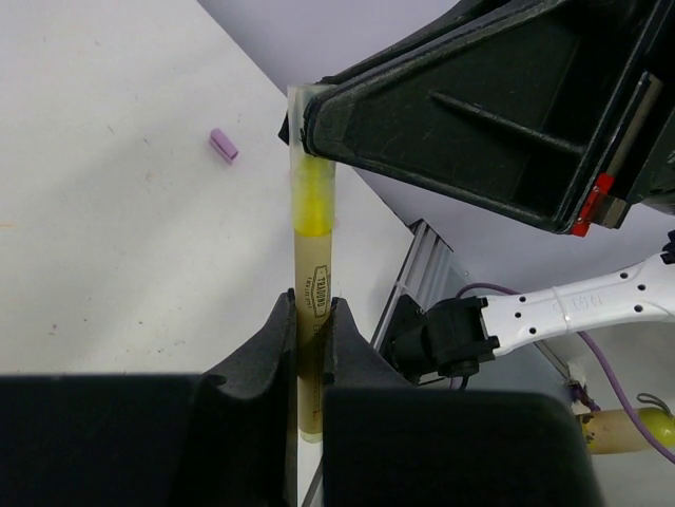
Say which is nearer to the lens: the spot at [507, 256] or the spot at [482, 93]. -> the spot at [482, 93]
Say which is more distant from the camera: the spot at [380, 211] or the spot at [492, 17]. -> the spot at [380, 211]
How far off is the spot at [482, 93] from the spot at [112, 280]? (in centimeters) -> 37.4cm
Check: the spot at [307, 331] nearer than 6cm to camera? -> nope
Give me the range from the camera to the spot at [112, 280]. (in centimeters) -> 38.0cm
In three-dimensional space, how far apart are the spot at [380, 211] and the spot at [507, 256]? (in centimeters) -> 25.9cm
